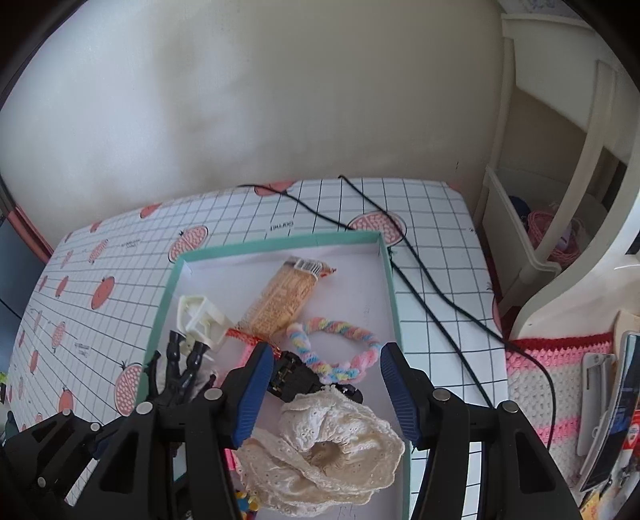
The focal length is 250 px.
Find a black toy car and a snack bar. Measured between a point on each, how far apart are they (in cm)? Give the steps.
Black toy car: pixel (295, 375), depth ≈ 16.6 cm
Snack bar: pixel (279, 305), depth ≈ 19.3 cm
Difference in the image plane ≈ 5.1 cm
Depth difference = 19.3 - 16.6 = 2.7 cm
Straight-line distance = √(difference in the image plane² + depth difference²) = √(5.1² + 2.7²) = 5.8 cm
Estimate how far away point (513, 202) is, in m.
0.316
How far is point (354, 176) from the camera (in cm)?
41.2
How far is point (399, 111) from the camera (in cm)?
29.7
